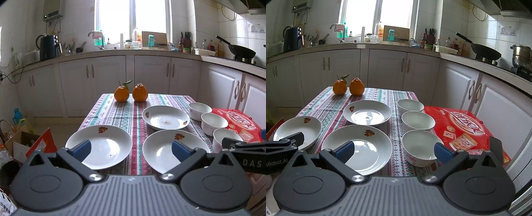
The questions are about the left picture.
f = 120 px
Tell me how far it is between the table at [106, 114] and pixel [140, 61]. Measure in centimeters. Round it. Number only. 85
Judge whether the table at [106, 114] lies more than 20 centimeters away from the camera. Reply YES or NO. YES
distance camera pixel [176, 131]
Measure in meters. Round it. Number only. 0.36
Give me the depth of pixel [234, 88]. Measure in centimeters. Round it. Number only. 71
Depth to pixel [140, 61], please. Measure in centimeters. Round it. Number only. 117
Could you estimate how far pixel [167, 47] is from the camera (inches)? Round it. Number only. 58
